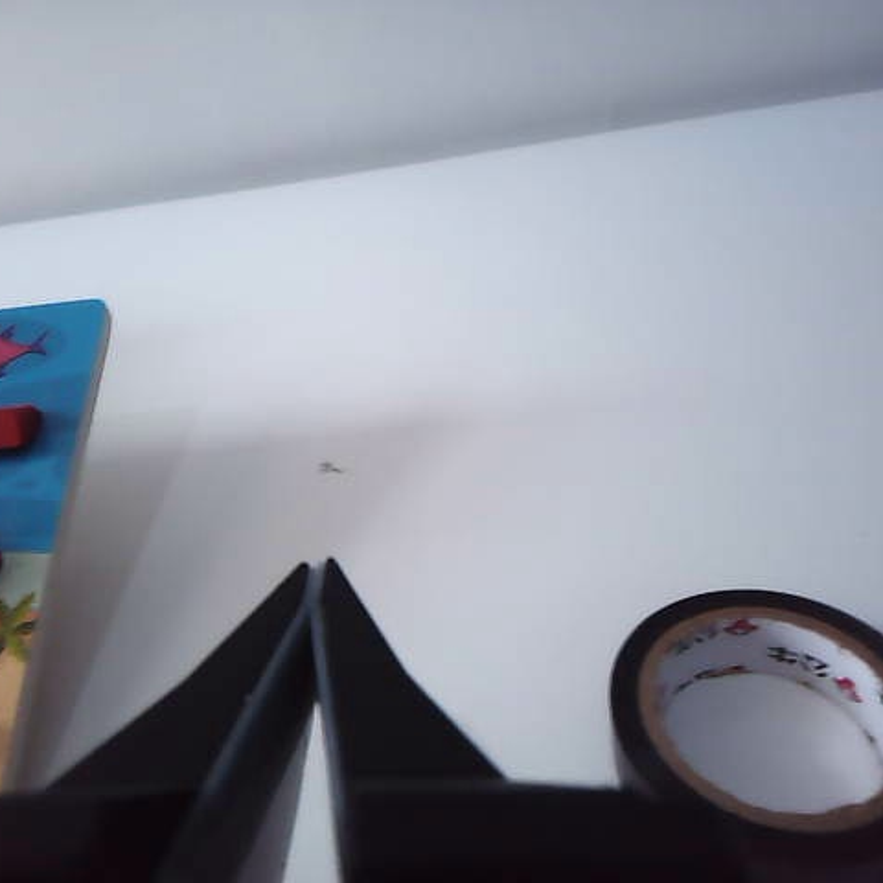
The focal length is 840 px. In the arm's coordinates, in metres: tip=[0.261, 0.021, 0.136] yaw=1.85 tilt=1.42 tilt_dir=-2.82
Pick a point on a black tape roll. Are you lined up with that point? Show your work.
Black tape roll: at (777, 727)
Spot straight below the gripper: (386, 858)
Offset right in the image ~ 0.090 m
Offset up in the image ~ 0.022 m
Image right, in the arm's axes = (cos(yaw), sin(yaw)) = (cos(1.85), sin(1.85)) = (-0.276, 0.961)
Image up, in the arm's axes = (-sin(yaw), cos(yaw)) = (-0.961, -0.276)
Move = offset right * image right + offset up * image up = 0.090 * (-0.276, 0.961) + 0.022 * (-0.961, -0.276) = (-0.046, 0.080) m
Goal = tip + move = (0.261, 0.021) + (-0.046, 0.080) = (0.215, 0.101) m
Distance to move = sqrt((-0.046)**2 + 0.080**2) = 0.092 m
Lined up (within 0.02 m)? 0.092 >= 0.02, so no
